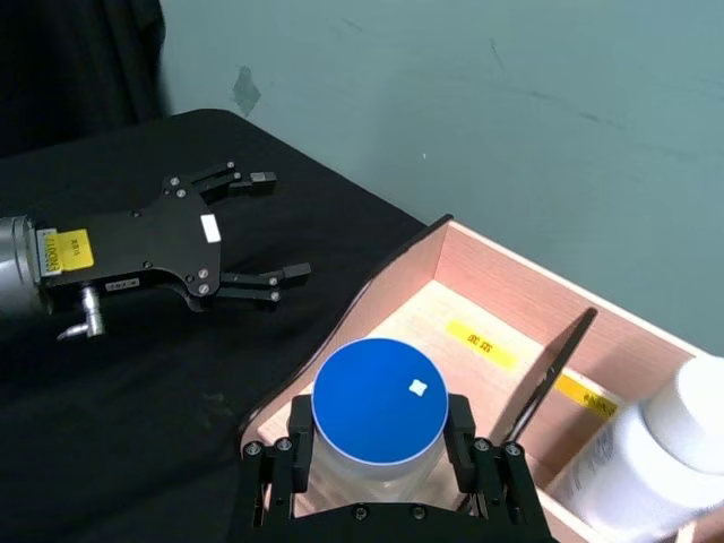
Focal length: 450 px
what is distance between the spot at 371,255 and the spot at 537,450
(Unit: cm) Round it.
Best guess: 27 cm.

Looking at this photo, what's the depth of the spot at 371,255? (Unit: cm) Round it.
Looks like 49 cm.

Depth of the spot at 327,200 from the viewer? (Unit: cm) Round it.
Looks like 56 cm.

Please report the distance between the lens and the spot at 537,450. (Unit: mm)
About 272 mm from the camera.

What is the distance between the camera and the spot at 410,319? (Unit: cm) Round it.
Somewhere near 31 cm.

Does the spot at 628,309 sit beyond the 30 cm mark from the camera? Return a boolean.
True

